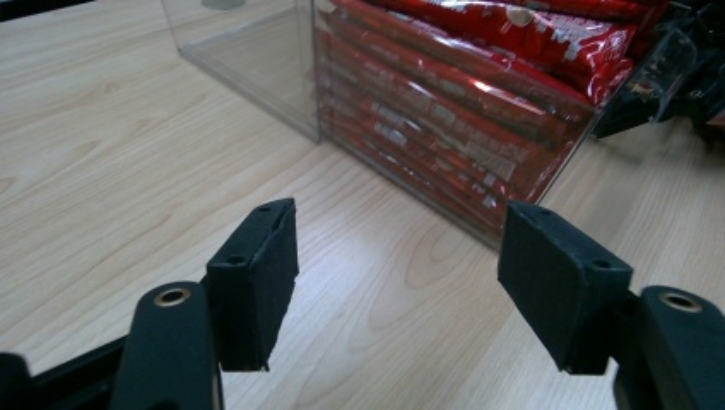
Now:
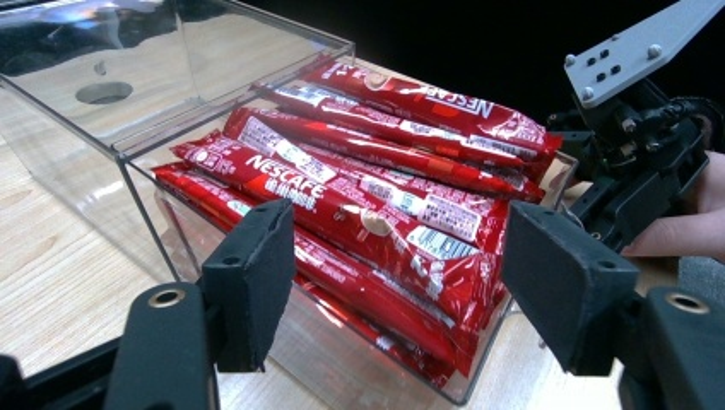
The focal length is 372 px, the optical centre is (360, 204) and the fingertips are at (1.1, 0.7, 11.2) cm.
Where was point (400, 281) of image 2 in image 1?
[539, 57]
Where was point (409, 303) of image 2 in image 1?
[545, 73]
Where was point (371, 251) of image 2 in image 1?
[513, 39]
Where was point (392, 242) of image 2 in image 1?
[534, 26]
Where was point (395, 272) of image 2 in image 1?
[535, 52]
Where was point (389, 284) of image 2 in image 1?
[527, 66]
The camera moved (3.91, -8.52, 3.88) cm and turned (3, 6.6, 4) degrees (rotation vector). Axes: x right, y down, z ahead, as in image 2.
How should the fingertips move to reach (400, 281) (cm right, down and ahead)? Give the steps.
Same point in image 1: (539, 57)
Lens distortion: small
Without the rotation = (539, 57) rotated by (-3, -6.6, -4) degrees = (477, 75)
Shift in y = 75 - 281 = -206 px
Pixels from centre = 75 - 204 = -129 px
Depth = (focal length * move down - pixels from centre * move ahead) / shift = (372 * (-8.52) - (-129) * 3.88) / (-206) = (-3169.44 - (-500.52)) / (-206) = -2668.92 / (-206) = 13.0 cm
Right of the camera = (x - centre x) * depth / focal length = (400 - 360) * 13.0 / 372 = 1.4 cm
Down from the camera = (y - centre y) * depth / focal length = (281 - 204) * 13.0 / 372 = 2.7 cm
From the fingertips = (right, down, depth) - fingertips = (1.4, 2.7, 13.0) - (1.1, 0.7, 11.2) = (0.3, 2.0, 1.8) cm
If I closed now, would that point be between the fingertips? no
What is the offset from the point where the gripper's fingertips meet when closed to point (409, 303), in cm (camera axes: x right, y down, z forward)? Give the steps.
Same point in image 1: (545, 73)
Lens distortion: small
Without the rotation = (545, 73) rotated by (-3, -6.6, -4) degrees = (484, 90)
Shift in y = 90 - 303 = -213 px
Pixels from centre = 90 - 204 = -114 px
Depth = (focal length * move down - pixels from centre * move ahead) / shift = (372 * (-8.52) - (-114) * 3.88) / (-213) = (-3169.44 - (-442.32)) / (-213) = -2727.12 / (-213) = 12.8 cm
Right of the camera = (x - centre x) * depth / focal length = (409 - 360) * 12.8 / 372 = 1.7 cm
Down from the camera = (y - centre y) * depth / focal length = (303 - 204) * 12.8 / 372 = 3.4 cm
From the fingertips = (right, down, depth) - fingertips = (1.7, 3.4, 12.8) - (1.1, 0.7, 11.2) = (0.6, 2.7, 1.6) cm
If I closed now, would that point be between the fingertips? no
